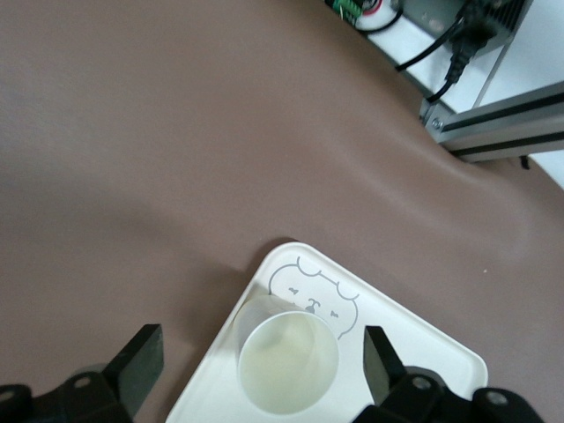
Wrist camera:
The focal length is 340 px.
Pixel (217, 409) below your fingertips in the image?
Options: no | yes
yes

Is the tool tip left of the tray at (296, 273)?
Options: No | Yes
Yes

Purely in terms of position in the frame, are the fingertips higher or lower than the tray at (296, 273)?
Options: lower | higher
lower

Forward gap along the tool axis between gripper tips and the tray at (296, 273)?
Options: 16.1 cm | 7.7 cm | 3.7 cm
16.1 cm

